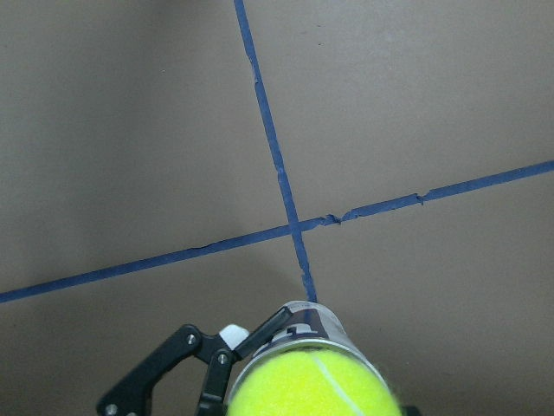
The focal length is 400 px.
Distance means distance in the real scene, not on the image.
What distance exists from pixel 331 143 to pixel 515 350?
0.859ft

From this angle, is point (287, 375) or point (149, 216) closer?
point (287, 375)

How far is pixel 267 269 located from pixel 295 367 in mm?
258

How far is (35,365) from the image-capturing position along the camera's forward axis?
0.409m

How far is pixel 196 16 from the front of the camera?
0.449 meters

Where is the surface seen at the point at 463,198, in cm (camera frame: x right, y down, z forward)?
(18.2, -0.8, 39.4)

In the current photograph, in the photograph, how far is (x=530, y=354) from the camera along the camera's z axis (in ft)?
1.209

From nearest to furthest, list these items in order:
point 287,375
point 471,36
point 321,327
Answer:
1. point 287,375
2. point 321,327
3. point 471,36

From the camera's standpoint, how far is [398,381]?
0.375 meters

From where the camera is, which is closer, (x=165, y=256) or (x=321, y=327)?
(x=321, y=327)

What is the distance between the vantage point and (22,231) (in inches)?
16.97

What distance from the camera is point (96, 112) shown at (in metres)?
0.443

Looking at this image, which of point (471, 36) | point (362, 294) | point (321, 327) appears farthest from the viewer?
point (471, 36)

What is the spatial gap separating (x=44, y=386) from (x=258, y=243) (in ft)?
0.855

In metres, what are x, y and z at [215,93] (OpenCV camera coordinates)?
(-0.067, -0.123, 0.434)

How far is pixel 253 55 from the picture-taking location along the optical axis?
436mm

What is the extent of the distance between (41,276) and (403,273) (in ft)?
1.224

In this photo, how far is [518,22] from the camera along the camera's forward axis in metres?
0.414

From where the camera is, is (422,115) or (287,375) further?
(422,115)

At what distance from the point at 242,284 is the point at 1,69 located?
37.6cm

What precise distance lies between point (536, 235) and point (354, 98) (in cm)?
22.2

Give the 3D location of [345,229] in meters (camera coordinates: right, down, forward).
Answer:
(0.068, 0.023, 0.400)

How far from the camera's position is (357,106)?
417 millimetres
